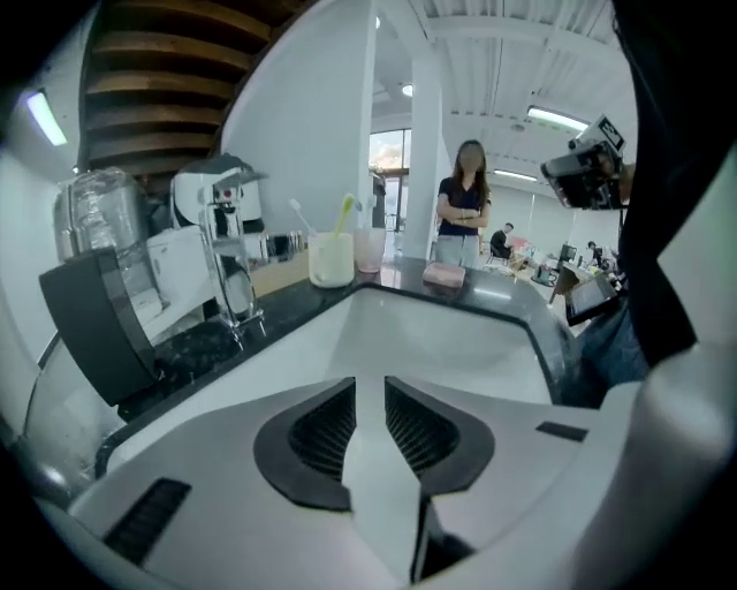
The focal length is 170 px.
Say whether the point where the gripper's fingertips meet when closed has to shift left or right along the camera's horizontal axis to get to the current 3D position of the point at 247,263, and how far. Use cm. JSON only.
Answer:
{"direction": "left", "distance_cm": 16.0}

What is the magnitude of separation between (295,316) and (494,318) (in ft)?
1.031

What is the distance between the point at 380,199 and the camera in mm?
1459

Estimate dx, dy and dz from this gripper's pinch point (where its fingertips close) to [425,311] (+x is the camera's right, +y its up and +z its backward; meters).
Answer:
(0.088, 0.021, -0.188)

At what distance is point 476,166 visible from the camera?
2.935ft

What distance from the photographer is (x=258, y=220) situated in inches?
40.46

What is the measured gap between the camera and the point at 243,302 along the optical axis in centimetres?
19.2

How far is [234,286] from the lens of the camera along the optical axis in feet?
0.582

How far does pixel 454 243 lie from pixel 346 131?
3.275 feet

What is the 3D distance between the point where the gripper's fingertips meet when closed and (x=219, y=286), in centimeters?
20.7

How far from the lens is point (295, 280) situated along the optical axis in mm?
343

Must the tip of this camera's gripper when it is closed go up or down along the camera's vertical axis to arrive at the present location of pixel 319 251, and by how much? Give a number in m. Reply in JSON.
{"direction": "up", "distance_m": 0.122}

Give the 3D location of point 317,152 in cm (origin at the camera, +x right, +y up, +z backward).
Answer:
(-30.4, 80.0, -81.1)

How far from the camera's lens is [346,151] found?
74.1 cm

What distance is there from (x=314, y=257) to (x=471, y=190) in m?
1.259

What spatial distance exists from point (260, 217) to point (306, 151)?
551mm

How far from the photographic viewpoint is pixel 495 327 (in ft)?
0.802

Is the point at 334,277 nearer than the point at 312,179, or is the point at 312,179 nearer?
the point at 334,277

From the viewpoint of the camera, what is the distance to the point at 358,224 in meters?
0.866

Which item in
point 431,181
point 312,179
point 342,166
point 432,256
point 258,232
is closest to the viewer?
point 342,166

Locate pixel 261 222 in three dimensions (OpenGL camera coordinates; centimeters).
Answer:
(-76.9, 49.7, -106.8)

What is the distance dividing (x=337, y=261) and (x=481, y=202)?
123.6 centimetres

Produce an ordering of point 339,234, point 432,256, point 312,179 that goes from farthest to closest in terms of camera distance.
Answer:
point 432,256
point 312,179
point 339,234

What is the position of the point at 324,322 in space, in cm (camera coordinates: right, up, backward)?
(-7.0, -4.4, -25.6)

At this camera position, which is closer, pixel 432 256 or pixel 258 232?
pixel 258 232

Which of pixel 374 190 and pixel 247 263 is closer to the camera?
pixel 247 263

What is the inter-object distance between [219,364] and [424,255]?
1.652m
